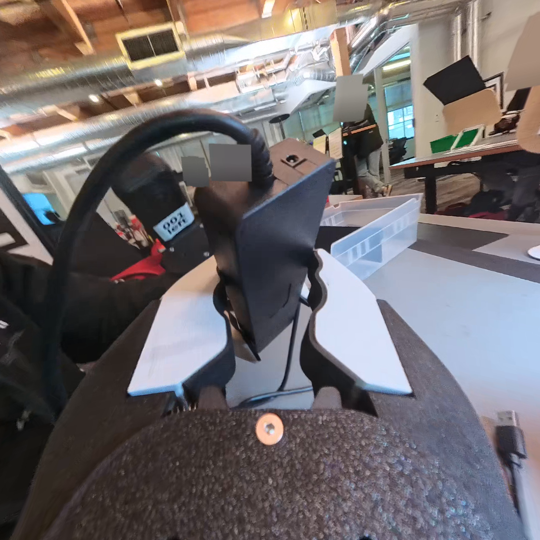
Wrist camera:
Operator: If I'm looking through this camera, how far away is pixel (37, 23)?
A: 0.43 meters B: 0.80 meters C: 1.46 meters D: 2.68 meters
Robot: D: 2.68 meters
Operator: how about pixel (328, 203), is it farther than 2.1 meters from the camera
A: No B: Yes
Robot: A: No
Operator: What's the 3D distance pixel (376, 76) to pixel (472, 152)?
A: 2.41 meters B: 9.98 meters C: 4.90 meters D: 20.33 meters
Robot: C: 4.90 meters
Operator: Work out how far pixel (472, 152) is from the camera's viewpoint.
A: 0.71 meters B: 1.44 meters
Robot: B: 1.44 meters
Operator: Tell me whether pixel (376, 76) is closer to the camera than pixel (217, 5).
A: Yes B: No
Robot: B: No
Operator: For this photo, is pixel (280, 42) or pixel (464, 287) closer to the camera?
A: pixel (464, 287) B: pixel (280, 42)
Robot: A: pixel (464, 287)
